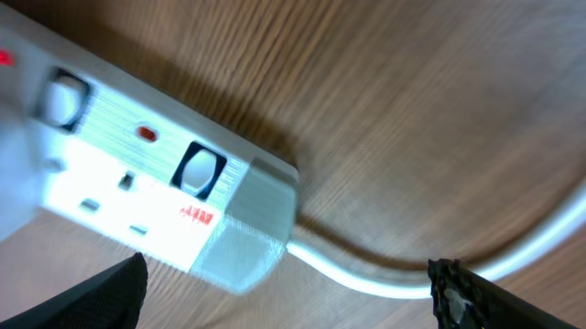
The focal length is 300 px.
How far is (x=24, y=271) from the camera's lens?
0.633 feet

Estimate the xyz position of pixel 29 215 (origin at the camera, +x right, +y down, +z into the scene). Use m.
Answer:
(-0.110, 0.022, 0.124)

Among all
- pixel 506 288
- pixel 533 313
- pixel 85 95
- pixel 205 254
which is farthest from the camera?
pixel 506 288

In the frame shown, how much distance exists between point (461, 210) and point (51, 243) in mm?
229

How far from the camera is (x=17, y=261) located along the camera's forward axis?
0.189m

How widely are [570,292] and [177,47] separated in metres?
0.227

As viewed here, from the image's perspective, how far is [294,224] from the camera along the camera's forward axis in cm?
15.0

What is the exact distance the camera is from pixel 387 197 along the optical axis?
13.8cm

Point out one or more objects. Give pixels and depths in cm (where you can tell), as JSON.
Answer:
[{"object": "white cord", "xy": [365, 283]}, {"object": "small switch", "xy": [199, 171], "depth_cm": 11.5}]

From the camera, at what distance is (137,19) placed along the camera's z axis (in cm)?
11.1

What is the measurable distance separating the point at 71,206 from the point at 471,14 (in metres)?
0.171

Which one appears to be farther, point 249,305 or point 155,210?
point 249,305

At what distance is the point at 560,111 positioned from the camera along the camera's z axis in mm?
112

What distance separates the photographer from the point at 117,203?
0.122 m

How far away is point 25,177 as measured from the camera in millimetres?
113

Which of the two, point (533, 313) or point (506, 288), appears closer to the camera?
point (533, 313)

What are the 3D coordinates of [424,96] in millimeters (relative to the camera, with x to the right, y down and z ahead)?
(52, -26, 115)

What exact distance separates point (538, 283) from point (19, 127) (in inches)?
9.64
